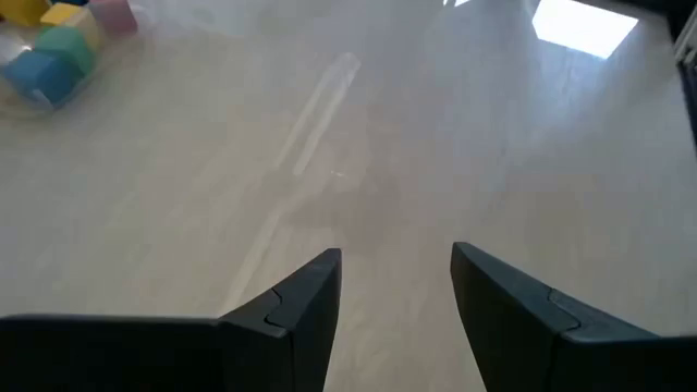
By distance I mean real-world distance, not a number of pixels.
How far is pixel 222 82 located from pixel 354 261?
0.22m

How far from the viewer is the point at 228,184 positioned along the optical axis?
0.29 metres

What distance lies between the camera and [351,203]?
29.1 centimetres

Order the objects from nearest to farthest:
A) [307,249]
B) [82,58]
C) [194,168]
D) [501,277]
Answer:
1. [501,277]
2. [307,249]
3. [194,168]
4. [82,58]

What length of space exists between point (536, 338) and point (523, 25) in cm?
50.4

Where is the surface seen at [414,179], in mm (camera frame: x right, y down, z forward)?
(55, -19, 310)

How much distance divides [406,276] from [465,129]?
0.17 metres

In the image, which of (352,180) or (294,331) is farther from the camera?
(352,180)

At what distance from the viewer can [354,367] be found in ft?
0.75

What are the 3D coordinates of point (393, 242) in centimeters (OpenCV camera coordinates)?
(3.3, 3.3, 27.6)

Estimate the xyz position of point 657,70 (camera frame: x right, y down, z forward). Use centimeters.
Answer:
(38.1, -16.2, 43.5)

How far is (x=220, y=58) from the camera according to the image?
1.195ft

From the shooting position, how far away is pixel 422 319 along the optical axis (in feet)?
0.81

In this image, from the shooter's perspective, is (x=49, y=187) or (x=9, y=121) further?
(x=9, y=121)

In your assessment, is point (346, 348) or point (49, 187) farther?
point (49, 187)

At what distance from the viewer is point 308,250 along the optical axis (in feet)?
0.87

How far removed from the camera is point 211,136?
1.021ft

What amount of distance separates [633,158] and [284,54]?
1.229 ft

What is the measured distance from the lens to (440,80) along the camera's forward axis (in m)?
0.38

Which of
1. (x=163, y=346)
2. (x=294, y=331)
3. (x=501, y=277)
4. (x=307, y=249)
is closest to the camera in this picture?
(x=163, y=346)

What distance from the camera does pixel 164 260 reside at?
0.821 feet

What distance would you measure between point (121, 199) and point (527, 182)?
344mm

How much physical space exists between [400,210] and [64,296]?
0.801ft
